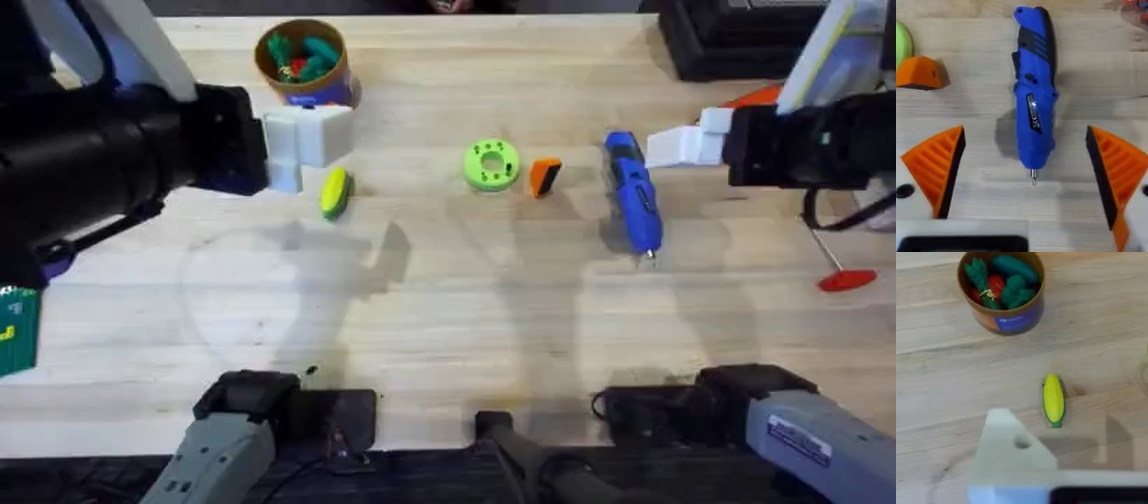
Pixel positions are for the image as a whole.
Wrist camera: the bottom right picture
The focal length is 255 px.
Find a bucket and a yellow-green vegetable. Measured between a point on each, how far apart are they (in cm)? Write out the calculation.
Bucket: at (1002, 290), depth: about 43.1 cm
Yellow-green vegetable: at (1052, 398), depth: about 42.0 cm
Gap in the image plane: about 20.0 cm
Depth gap = 43.1 - 42.0 = 1.1 cm
Distance = sqrt(gap in the image plane^2 + depth gap^2) = sqrt(20.0^2 + 1.1^2) = 20.0 cm
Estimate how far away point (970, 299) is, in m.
0.383
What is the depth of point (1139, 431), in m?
0.440
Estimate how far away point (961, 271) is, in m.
0.406
